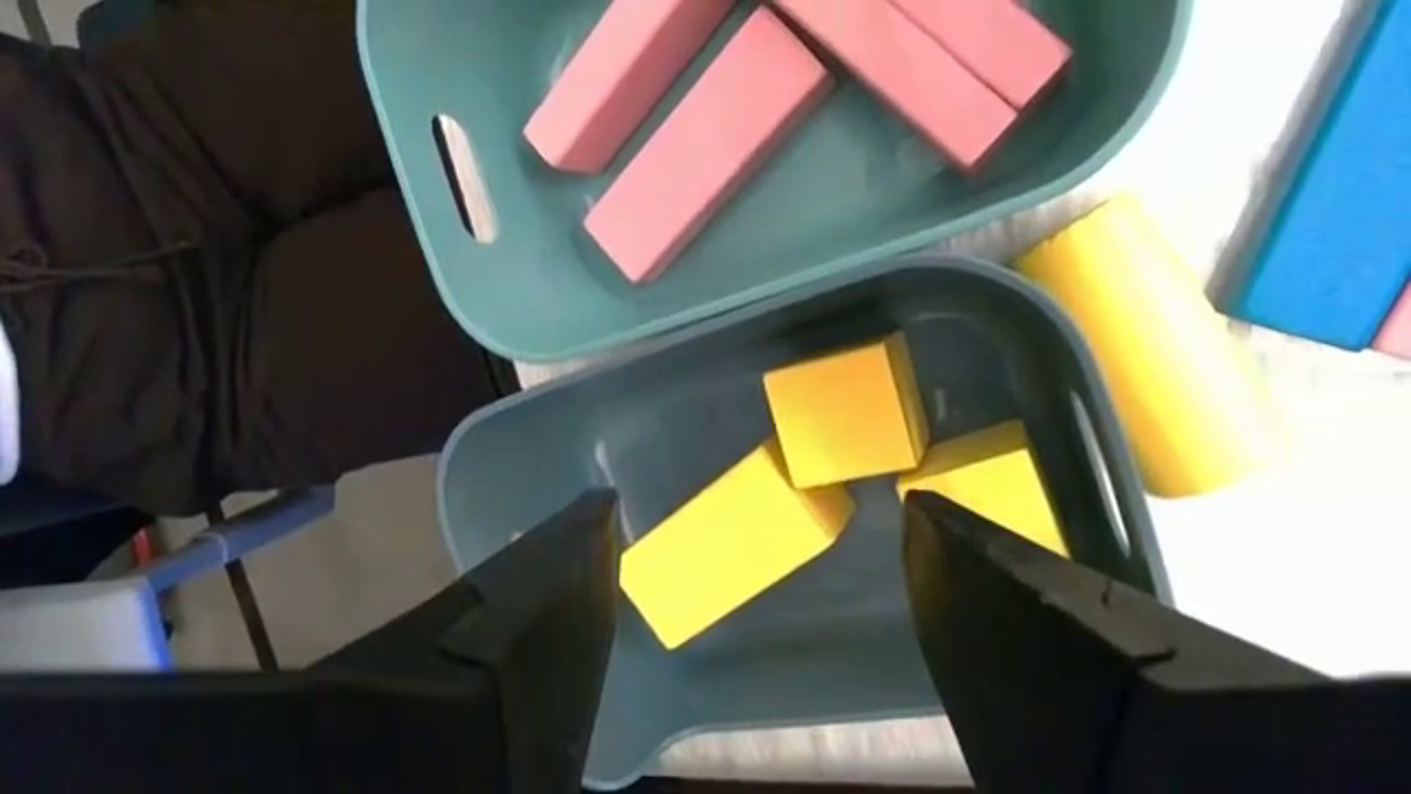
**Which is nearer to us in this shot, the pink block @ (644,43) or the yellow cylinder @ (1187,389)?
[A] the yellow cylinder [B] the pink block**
[A]

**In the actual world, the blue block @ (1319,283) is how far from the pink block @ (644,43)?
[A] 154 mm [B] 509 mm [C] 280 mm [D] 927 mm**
[A]

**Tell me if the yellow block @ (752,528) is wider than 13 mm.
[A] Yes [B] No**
[A]

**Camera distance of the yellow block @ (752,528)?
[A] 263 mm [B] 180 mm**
[B]

